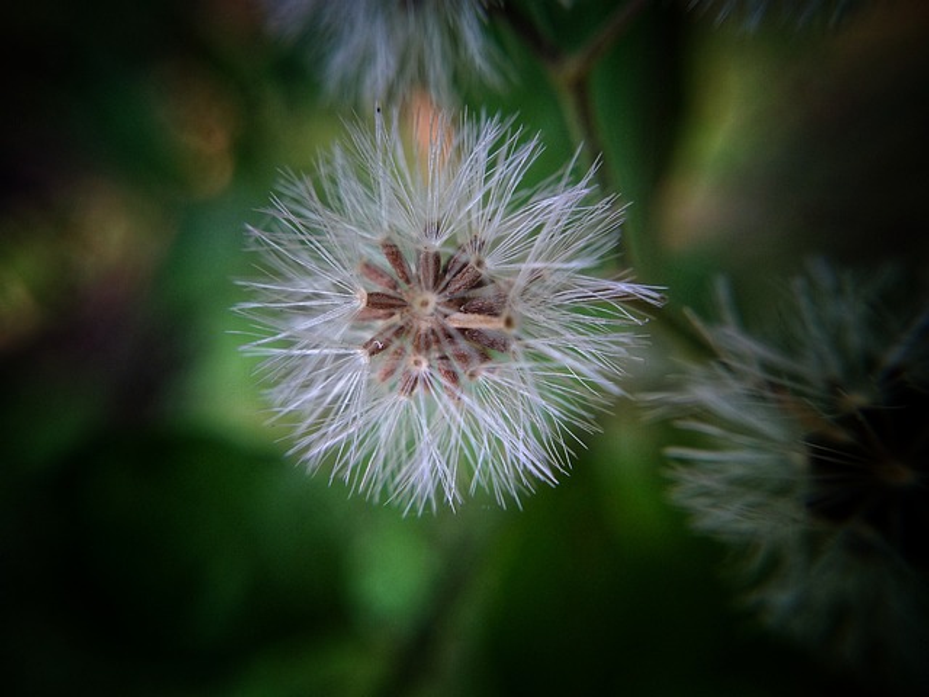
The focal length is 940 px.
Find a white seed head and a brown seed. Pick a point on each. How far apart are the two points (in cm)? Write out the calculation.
White seed head: pixel (439, 314), depth ≈ 3.2 cm
Brown seed: pixel (473, 321), depth ≈ 3.1 cm
Difference in the image plane ≈ 0.1 cm
Depth difference = 3.2 - 3.1 = 0.1 cm
Straight-line distance = sqrt(difference in the image plane^2 + depth difference^2) = sqrt(0.1^2 + 0.1^2) = 0.1 cm
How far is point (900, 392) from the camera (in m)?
0.04
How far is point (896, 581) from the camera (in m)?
0.04
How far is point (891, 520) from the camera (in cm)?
3.7
